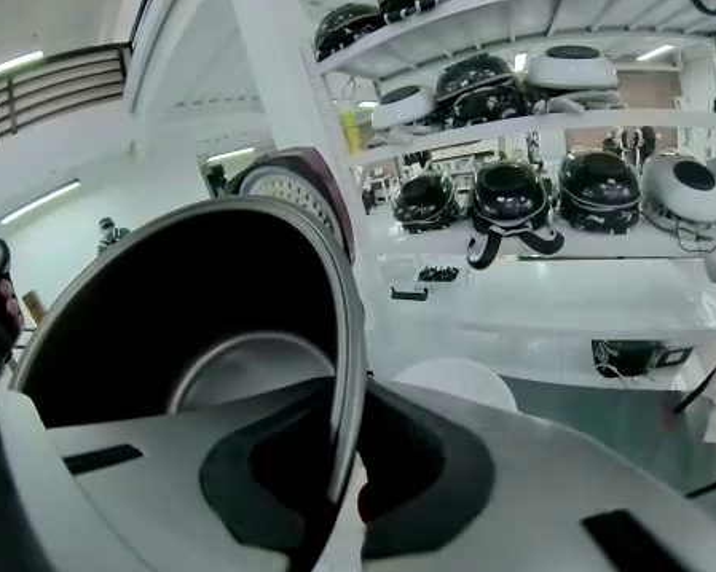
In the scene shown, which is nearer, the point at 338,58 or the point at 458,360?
the point at 458,360

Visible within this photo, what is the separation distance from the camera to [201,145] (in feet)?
12.70

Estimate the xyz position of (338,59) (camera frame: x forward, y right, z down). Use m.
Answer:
(0.711, -0.073, -0.883)

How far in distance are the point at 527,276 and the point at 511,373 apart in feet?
1.83

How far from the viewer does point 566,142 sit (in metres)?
3.41

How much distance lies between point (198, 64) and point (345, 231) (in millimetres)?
2773

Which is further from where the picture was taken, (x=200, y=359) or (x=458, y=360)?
(x=458, y=360)

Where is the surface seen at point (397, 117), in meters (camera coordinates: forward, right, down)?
(0.774, 0.154, -0.632)

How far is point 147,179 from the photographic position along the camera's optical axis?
2944 mm

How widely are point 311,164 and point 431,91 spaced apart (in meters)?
0.84

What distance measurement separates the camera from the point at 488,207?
0.87 m

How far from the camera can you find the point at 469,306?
1.19 meters

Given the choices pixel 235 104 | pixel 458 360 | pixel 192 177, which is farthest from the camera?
pixel 192 177

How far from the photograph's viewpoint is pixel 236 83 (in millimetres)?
2255

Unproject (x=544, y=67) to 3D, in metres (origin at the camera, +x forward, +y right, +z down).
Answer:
(0.465, 0.596, -0.665)

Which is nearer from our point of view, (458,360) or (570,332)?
(458,360)

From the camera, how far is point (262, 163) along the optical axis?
34.8cm

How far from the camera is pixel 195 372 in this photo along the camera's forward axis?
15.9 centimetres

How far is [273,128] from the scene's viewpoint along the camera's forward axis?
3.113ft

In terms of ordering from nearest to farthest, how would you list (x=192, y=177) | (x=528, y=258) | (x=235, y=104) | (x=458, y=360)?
(x=458, y=360) → (x=528, y=258) → (x=235, y=104) → (x=192, y=177)

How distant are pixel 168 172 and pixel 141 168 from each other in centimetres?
46.6

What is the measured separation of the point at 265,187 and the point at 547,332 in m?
1.18

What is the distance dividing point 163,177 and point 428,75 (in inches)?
168.52
